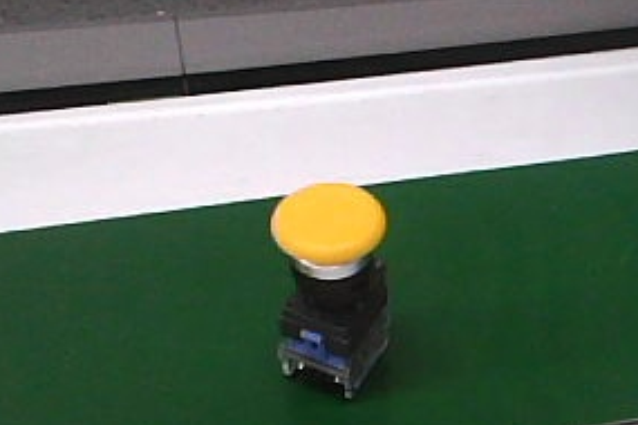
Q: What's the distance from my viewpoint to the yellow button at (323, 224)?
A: The depth is 0.346 m.
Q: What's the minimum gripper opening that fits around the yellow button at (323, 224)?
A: My estimate is 0.036 m.
